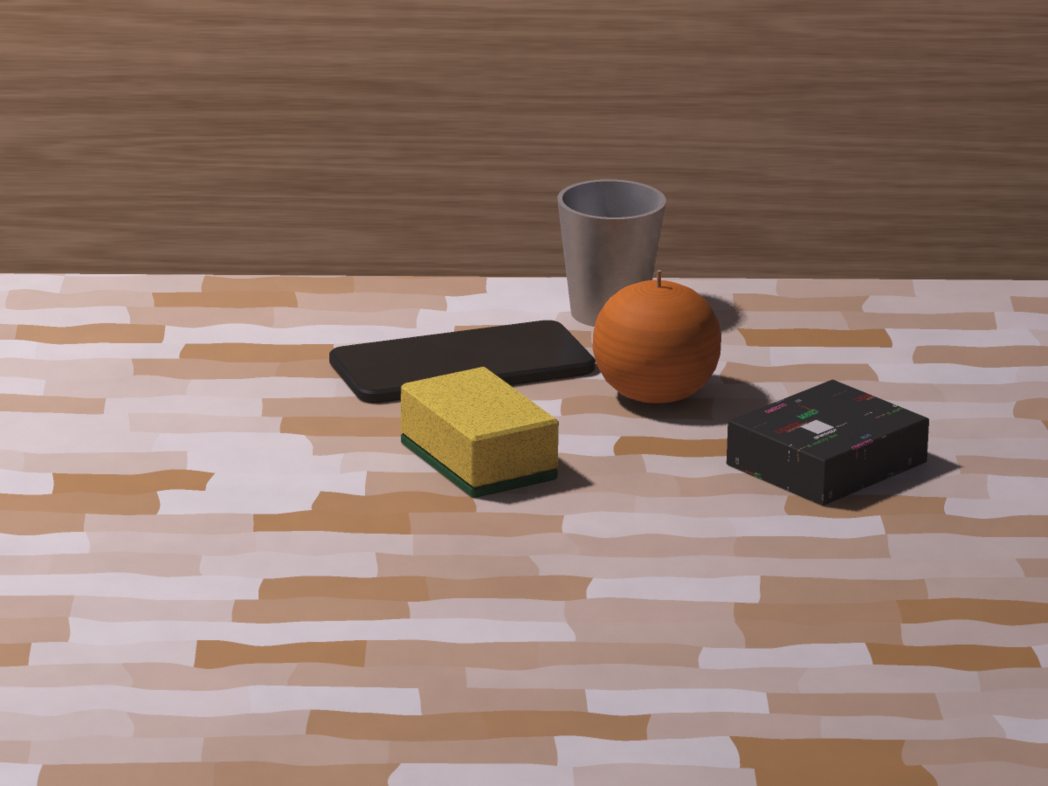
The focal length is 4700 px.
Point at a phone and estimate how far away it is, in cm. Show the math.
Pixel: (459, 353)
Edge pixels: (341, 376), (581, 345)
Size in pixels = √((581 - 341)² + (376 - 345)²) = 242 px
Actual size ≈ 15.1 cm
Distance = focal length × actual size / size in pixels = 4700 × 15.1 / 242 = 293.3 cm
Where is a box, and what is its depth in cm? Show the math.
Pixel: (827, 442)
Edge pixels: (747, 474), (907, 410)
Size in pixels = √((907 - 747)² + (474 - 410)²) = 172 px
Actual size ≈ 10.1 cm
Distance = focal length × actual size / size in pixels = 4700 × 10.1 / 172 = 276.0 cm
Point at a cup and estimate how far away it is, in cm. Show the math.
Pixel: (608, 240)
Edge pixels: (564, 256), (657, 245)
Size in pixels = √((657 - 564)² + (256 - 245)²) = 94 px
Actual size ≈ 5.7 cm
Distance = focal length × actual size / size in pixels = 4700 × 5.7 / 94 = 285.0 cm
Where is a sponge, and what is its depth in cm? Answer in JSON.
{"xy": [479, 431], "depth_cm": 264.1}
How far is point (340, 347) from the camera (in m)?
2.82
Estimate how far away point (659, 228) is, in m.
2.86
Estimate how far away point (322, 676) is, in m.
2.45
